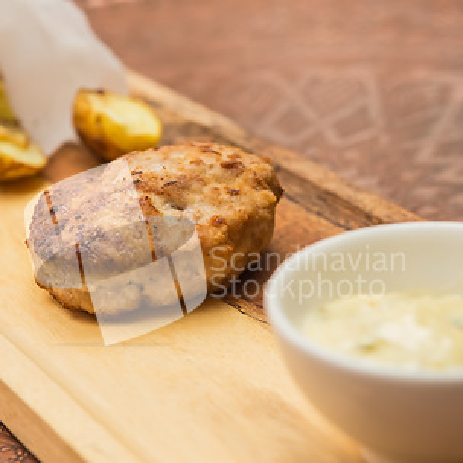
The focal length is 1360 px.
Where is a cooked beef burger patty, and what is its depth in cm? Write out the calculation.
Position in the image: (162, 198)
Endpoints: (34, 259), (277, 183)
Size in the image = √((277 - 34)² + (259 - 183)²) = 255 px
Physical size ≈ 8.6 cm
Distance = focal length × physical size / size in the image = 1360 × 8.6 / 255 = 45.9 cm
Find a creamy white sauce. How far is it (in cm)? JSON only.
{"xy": [416, 332], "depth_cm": 36.8}
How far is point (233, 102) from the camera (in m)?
0.65
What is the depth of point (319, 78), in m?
0.66
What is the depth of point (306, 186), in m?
0.53
